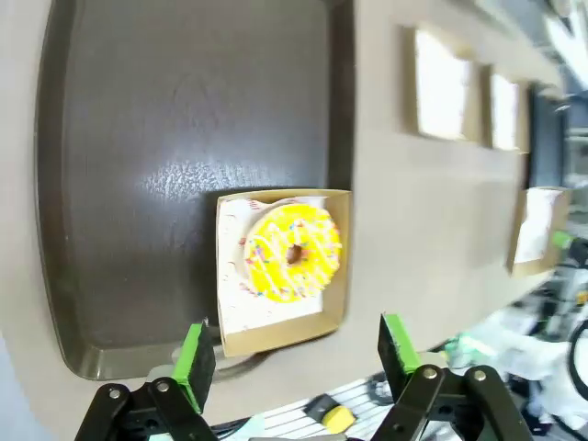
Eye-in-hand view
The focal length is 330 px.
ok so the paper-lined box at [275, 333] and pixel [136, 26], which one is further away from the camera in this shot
the paper-lined box at [275, 333]
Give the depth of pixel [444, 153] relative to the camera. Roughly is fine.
42 centimetres
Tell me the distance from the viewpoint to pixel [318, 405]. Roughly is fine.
57 centimetres
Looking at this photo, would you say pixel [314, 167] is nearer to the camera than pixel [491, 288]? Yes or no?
yes
